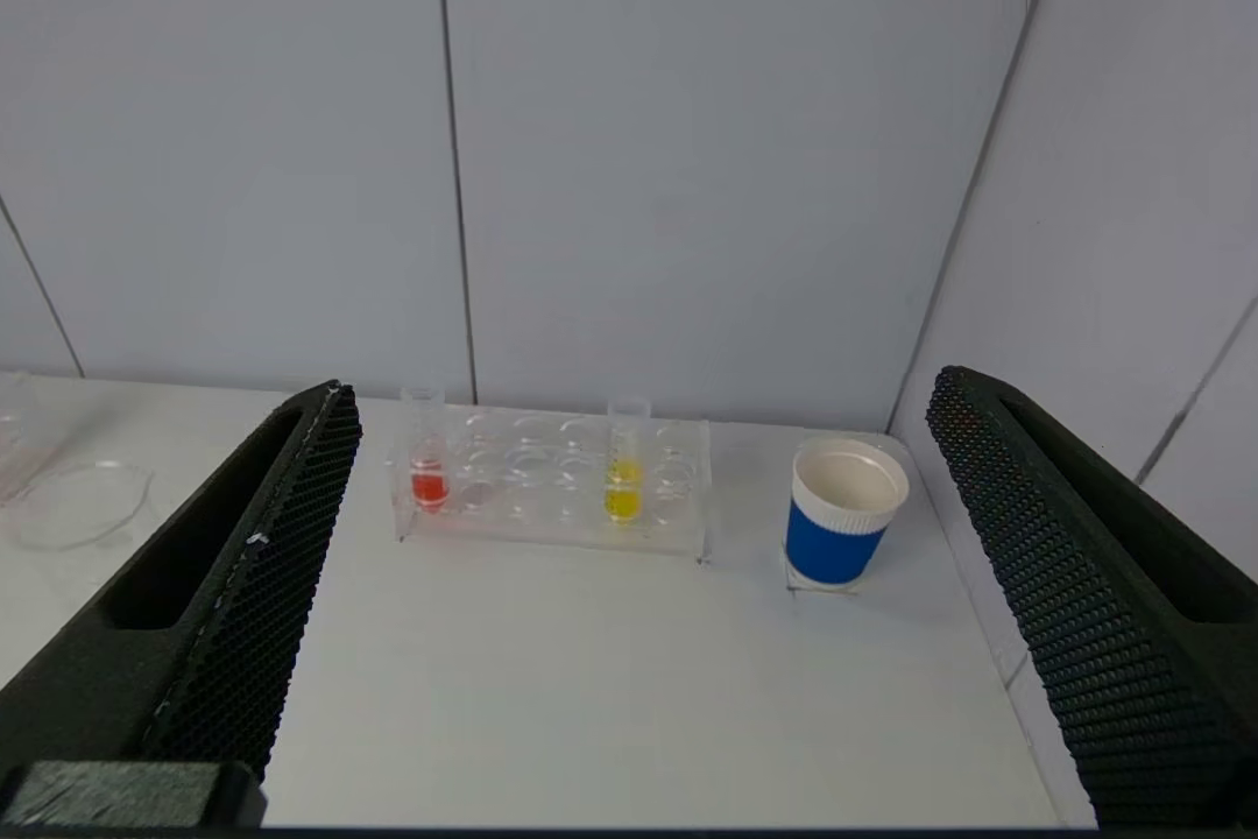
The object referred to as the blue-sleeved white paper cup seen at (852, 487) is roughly 105 millimeters long.
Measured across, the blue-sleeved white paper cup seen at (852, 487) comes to 64 millimeters.
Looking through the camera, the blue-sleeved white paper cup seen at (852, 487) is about 531 millimeters away.
